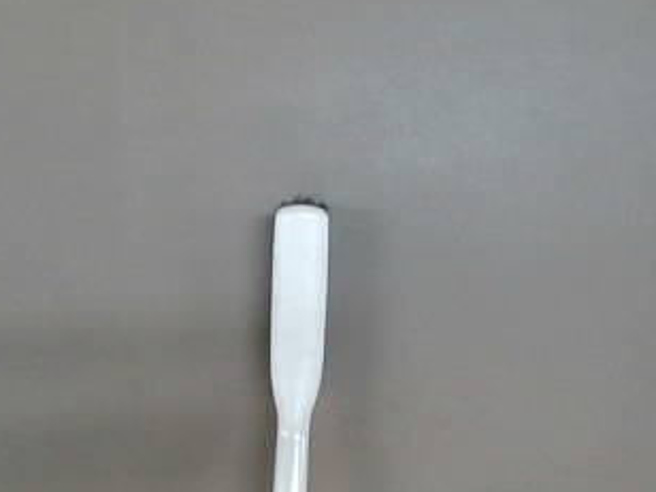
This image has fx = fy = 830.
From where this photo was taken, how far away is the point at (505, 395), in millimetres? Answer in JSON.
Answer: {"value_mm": 641}
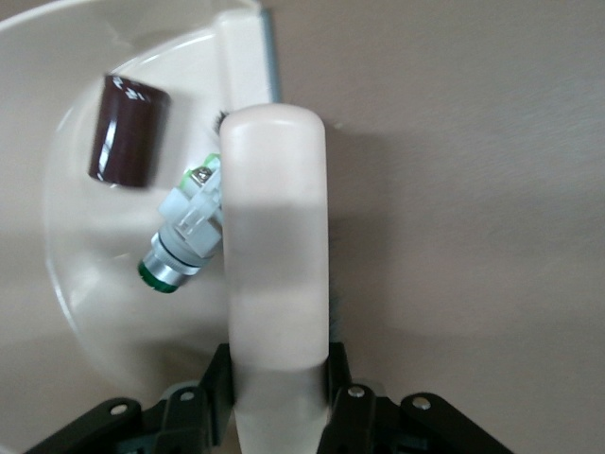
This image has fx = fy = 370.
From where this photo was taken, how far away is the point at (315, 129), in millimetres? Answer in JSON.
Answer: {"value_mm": 128}
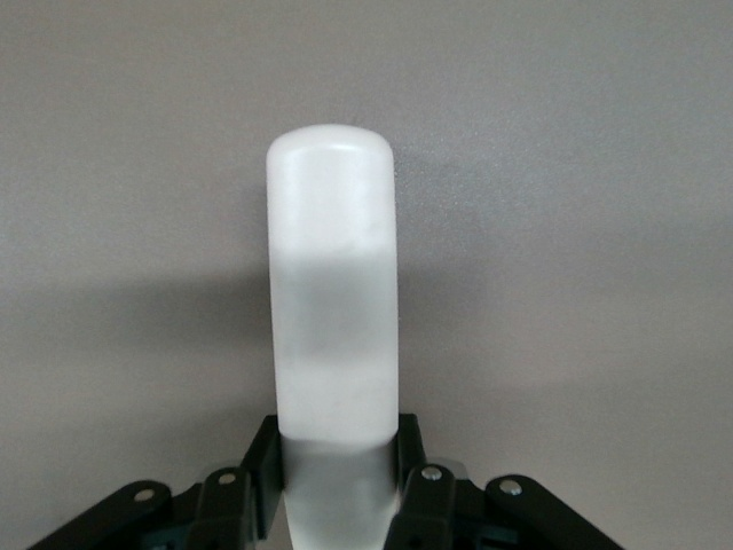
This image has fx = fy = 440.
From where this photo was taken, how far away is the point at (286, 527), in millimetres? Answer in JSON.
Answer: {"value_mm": 190}
